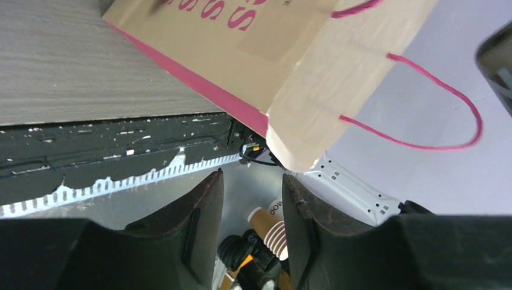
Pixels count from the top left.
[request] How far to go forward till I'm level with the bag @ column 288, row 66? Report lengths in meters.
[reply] 0.046 m
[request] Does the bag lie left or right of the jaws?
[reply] right
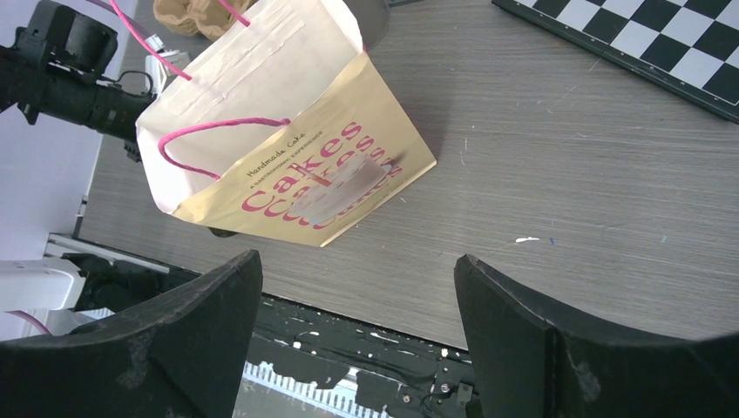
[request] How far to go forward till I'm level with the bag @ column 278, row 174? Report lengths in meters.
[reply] 0.157 m
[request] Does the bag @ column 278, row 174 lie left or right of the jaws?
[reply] left
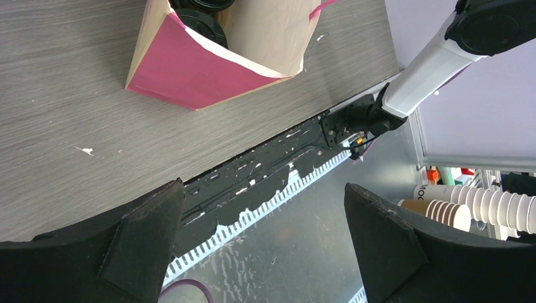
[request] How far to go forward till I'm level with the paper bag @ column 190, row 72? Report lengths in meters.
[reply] 0.138 m
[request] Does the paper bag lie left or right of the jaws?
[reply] left
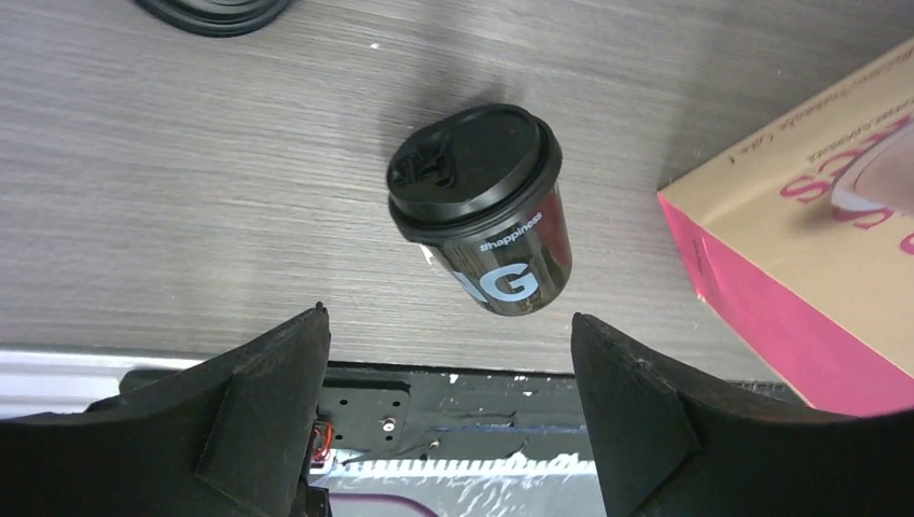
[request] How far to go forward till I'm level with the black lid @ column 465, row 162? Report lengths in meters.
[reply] 0.095 m
